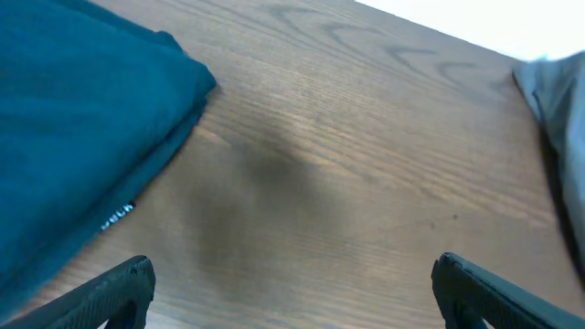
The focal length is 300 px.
Move the jaws to point at the dark navy folded garments at column 74, row 119: how far each way, in cm?

14.7 left, 1.3 up

What's the forward offset of the dark navy folded garments at column 74, row 119 from the fingertips along the tool axis, in cm? Number only.

11.9

